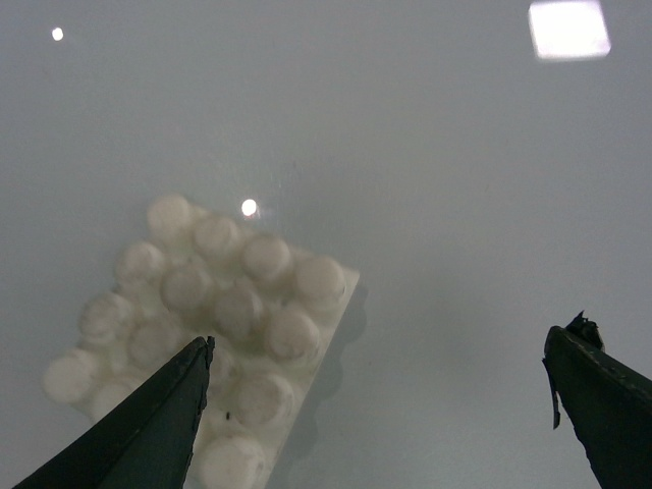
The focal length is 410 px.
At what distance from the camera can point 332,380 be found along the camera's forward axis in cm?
21.8

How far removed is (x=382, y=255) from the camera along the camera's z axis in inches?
9.43

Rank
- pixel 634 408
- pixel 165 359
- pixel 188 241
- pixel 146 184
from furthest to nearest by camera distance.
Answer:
1. pixel 146 184
2. pixel 188 241
3. pixel 165 359
4. pixel 634 408

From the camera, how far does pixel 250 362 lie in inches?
7.54

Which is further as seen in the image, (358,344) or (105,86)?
(105,86)

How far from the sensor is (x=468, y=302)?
226 millimetres

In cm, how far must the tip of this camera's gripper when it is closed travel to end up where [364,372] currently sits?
12.6

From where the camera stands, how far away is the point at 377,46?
295 millimetres

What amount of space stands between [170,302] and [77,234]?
0.11m

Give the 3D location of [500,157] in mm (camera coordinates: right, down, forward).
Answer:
(110, -58, 255)

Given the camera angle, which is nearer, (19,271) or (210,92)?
(19,271)

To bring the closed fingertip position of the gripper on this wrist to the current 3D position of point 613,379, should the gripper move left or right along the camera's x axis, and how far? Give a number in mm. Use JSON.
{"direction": "right", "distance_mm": 48}

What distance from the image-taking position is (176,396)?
0.08 m

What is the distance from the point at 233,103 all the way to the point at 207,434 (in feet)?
0.71

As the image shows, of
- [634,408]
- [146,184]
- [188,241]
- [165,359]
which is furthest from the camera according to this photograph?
[146,184]

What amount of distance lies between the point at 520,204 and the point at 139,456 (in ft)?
0.78

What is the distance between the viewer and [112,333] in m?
0.20

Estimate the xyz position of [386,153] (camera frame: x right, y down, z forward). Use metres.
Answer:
(0.039, -0.062, 0.263)

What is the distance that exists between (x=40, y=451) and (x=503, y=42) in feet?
1.26

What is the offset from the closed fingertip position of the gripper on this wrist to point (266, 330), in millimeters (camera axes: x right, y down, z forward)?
(-36, 16, 90)

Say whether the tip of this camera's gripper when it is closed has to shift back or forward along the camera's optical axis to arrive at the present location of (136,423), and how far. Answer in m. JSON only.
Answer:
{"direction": "back", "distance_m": 0.030}

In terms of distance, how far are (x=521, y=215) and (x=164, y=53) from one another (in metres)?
0.28

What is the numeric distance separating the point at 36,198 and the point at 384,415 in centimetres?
26.6

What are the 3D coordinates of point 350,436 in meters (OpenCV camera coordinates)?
(0.013, 0.096, 0.208)

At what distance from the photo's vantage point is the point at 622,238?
0.23 metres

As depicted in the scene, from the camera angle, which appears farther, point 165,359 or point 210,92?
point 210,92

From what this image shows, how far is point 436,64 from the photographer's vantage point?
285 millimetres
